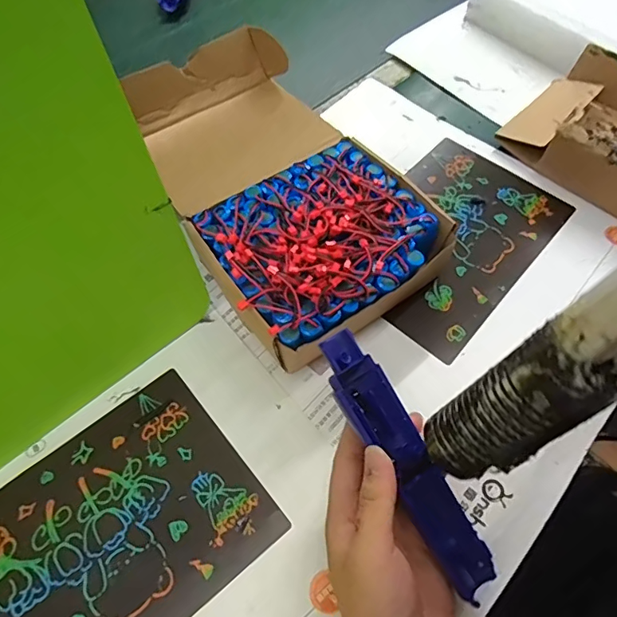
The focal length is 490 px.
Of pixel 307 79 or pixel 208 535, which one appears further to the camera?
pixel 307 79

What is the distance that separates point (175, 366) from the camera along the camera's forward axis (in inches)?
14.74

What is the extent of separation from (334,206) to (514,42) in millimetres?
362

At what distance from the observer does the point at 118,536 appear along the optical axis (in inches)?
12.46

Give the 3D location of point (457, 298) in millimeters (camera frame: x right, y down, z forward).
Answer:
(123, -8, 408)

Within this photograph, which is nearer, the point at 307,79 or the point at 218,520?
the point at 218,520

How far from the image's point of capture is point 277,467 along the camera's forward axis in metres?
0.340

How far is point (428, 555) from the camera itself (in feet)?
0.950

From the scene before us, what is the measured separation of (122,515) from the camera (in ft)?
1.060

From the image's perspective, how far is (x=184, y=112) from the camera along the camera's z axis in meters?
0.474

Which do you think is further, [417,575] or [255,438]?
[255,438]

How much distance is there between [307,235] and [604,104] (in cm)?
37.8

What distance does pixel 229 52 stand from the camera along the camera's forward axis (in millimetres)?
470

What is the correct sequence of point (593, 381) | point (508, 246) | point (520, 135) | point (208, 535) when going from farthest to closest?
point (520, 135), point (508, 246), point (208, 535), point (593, 381)

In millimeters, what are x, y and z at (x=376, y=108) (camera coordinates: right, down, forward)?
(72, -211, 518)

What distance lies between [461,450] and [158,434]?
211 millimetres

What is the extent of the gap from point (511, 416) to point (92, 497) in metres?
0.269

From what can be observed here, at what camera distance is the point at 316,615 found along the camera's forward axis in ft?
0.971

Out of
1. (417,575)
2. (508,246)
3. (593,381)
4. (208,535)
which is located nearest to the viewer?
(593,381)

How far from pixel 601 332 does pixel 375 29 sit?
0.543 m

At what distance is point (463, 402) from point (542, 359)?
50mm

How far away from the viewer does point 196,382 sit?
14.57 inches

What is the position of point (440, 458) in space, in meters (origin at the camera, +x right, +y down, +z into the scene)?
(0.070, 0.079, 0.260)
